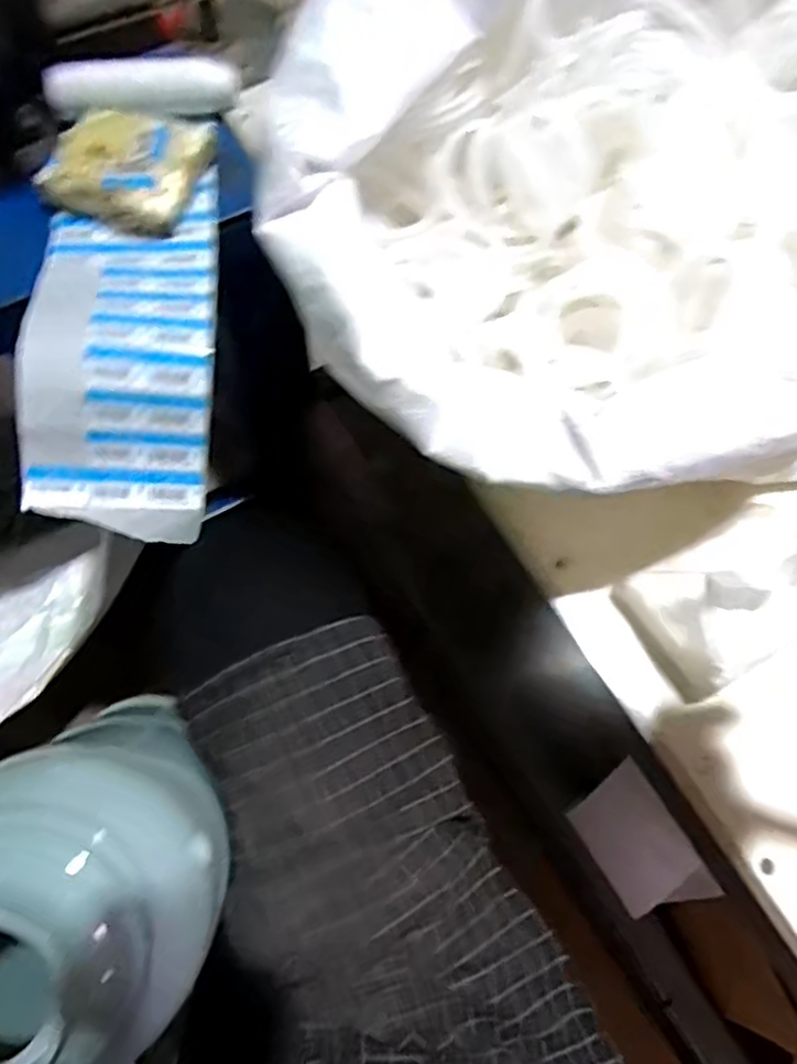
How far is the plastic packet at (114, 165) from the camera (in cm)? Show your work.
Edges: (37, 173), (203, 173)
Actual size ~ 11.9 cm
Size in pixels = 203 - 37 = 166 px
Focal length ~ 730 px
Depth = focal length * actual size / size in pixels = 730 * 11.9 / 166 = 52.3 cm
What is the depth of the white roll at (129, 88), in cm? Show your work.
Edges: (43, 90), (240, 85)
Actual size ~ 15.1 cm
Size in pixels = sqrt((240 - 43)**2 + (90 - 85)**2) = 197 px
Depth = focal length * actual size / size in pixels = 730 * 15.1 / 197 = 56.0 cm
